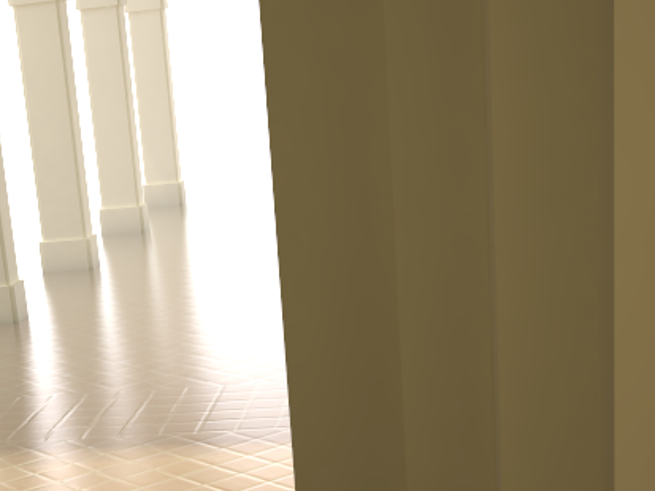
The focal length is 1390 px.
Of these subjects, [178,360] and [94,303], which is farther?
[94,303]

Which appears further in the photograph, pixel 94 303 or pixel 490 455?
pixel 94 303

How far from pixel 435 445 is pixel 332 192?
4.24 feet

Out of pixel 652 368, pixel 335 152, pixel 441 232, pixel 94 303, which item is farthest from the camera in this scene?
pixel 94 303

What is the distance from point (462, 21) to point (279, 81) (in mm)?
1202

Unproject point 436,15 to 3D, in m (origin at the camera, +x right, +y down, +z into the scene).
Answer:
(0.31, -0.67, 4.42)

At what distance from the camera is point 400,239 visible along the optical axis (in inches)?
178

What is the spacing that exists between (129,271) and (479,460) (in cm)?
1467

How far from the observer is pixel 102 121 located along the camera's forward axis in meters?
23.1

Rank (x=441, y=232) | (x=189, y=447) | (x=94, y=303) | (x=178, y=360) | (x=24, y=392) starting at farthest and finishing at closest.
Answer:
(x=94, y=303) > (x=178, y=360) > (x=24, y=392) > (x=189, y=447) > (x=441, y=232)

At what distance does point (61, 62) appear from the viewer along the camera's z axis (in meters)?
19.1

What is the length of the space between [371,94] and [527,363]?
6.32 feet

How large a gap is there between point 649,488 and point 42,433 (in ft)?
25.7

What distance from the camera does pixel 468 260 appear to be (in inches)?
178

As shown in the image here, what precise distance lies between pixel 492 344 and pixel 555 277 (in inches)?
19.4

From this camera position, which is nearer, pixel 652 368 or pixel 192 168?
pixel 652 368

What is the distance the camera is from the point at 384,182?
18.0ft

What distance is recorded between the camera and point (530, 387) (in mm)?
3781

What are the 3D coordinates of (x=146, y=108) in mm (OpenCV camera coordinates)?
(-3416, -2563, 26866)

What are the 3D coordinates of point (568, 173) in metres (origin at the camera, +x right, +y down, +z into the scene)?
(0.60, -0.17, 3.70)

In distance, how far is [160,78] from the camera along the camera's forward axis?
26.8 metres

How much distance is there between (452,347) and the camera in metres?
4.55

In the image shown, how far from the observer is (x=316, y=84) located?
215 inches
